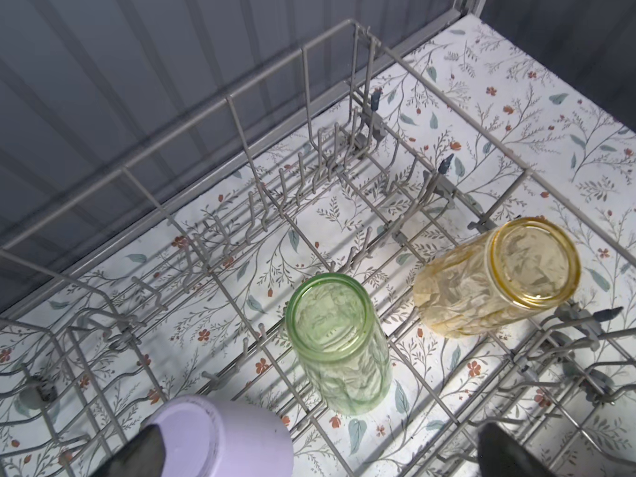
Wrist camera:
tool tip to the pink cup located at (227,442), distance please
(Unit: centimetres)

Around 12.7 centimetres, I'd say.

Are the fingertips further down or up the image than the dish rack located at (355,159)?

The fingertips are further down in the image.

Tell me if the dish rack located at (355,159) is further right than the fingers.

Yes.

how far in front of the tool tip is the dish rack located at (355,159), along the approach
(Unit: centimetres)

Estimated 35.8 centimetres.

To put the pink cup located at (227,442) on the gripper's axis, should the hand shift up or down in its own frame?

It's down in the gripper's frame.

